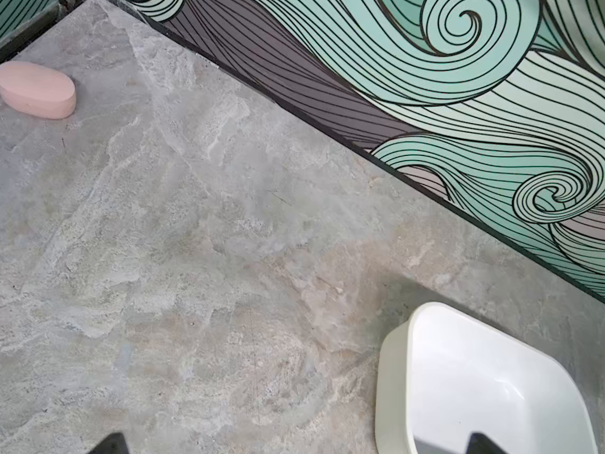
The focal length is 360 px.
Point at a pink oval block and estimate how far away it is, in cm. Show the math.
Location: (35, 87)
Edges: (28, 113), (40, 65)
Size in the image = √((40 - 28)² + (113 - 65)²) = 49 px
Real size ≈ 4.4 cm
Depth = focal length · real size / size in the image = 360 · 4.4 / 49 = 32.3 cm
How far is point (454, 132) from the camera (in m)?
0.517
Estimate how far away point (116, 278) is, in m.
0.302
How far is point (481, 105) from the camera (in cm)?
48.3
